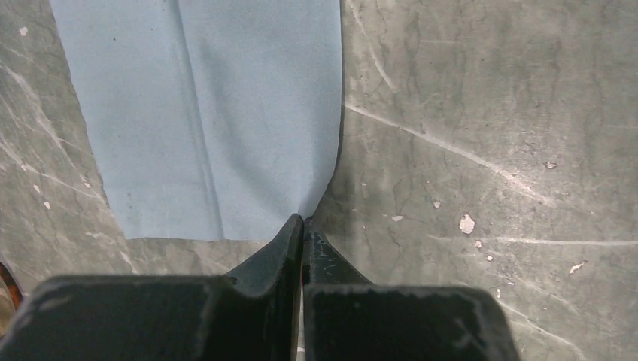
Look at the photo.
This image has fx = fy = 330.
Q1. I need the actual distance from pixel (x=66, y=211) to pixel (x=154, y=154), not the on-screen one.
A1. ~7.6 centimetres.

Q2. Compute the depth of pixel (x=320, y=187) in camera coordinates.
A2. ~14.7 centimetres.

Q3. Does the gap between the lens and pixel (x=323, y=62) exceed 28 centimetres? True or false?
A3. False.

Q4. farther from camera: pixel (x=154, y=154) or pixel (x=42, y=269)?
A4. Pixel (x=42, y=269).

